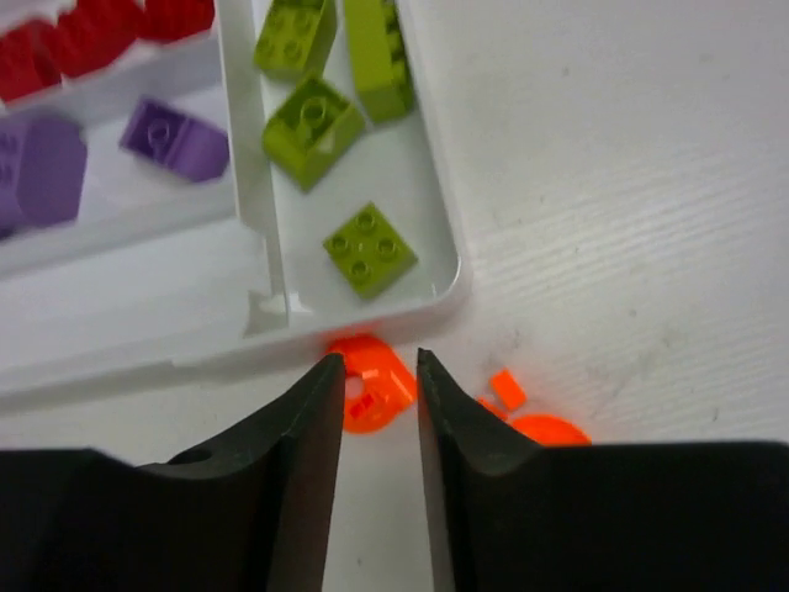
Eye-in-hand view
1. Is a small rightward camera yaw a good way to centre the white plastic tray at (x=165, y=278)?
no
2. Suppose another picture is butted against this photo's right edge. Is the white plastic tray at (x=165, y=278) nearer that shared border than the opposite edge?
no
